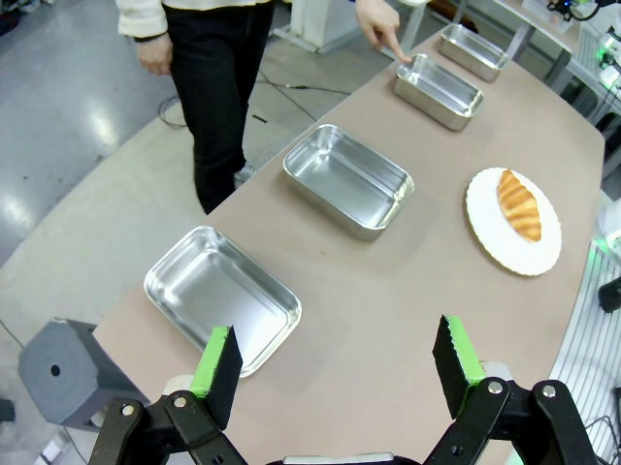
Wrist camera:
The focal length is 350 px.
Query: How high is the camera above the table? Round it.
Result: It's 0.47 m up.
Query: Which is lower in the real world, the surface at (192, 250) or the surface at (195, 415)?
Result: The surface at (192, 250) is lower.
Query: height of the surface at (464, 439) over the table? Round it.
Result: It's 0.39 m up.
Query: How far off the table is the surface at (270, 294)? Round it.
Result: Its height is 0.02 m.
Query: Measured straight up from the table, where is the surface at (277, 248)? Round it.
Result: It's 0.00 m up.
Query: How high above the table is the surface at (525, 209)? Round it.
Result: It's 0.04 m up.
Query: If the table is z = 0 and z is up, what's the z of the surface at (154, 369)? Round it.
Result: Its height is 0.00 m.
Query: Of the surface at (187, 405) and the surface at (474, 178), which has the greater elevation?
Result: It's the surface at (187, 405).
